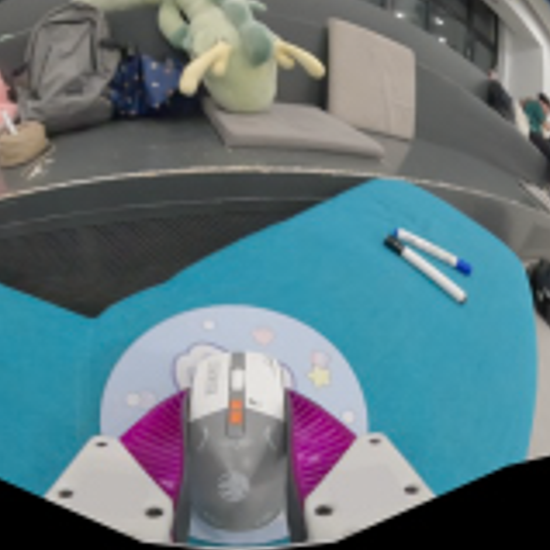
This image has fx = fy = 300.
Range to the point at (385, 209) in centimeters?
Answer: 51.9
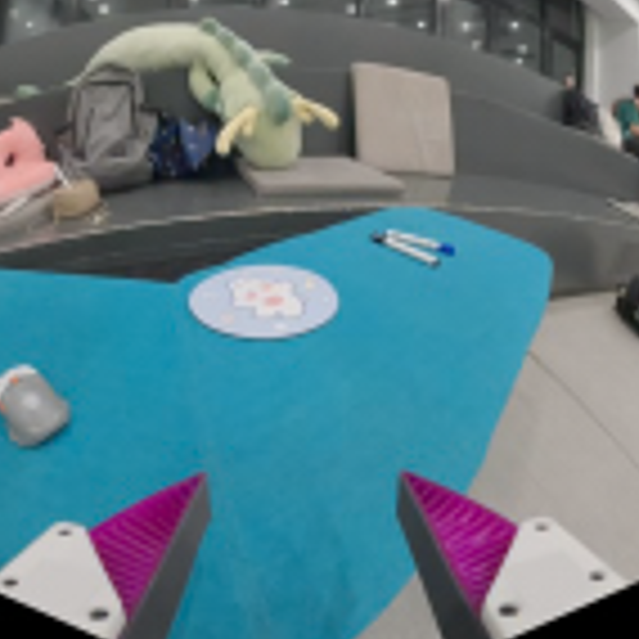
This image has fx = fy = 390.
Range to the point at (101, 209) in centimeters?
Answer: 93.2
